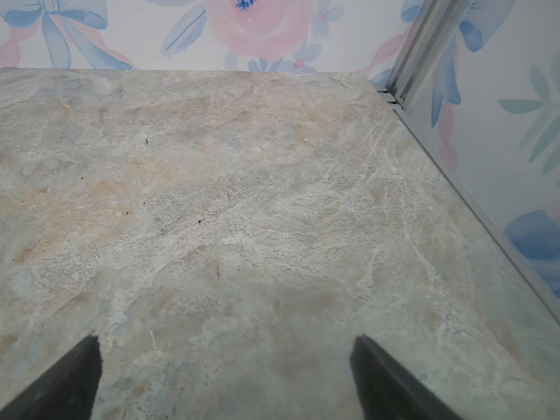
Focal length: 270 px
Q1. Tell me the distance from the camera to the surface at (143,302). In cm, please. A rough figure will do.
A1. approximately 17 centimetres

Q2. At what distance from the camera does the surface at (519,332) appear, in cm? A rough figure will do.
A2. approximately 22 centimetres

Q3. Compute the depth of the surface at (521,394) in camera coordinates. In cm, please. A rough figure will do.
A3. approximately 20 centimetres

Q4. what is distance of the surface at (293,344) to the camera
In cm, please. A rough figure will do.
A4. approximately 18 centimetres

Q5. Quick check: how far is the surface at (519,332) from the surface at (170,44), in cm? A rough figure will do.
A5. approximately 45 centimetres

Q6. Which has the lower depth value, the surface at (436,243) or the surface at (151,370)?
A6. the surface at (151,370)

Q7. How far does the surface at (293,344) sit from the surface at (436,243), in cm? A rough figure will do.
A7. approximately 15 centimetres

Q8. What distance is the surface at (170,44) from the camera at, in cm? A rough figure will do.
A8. approximately 35 centimetres

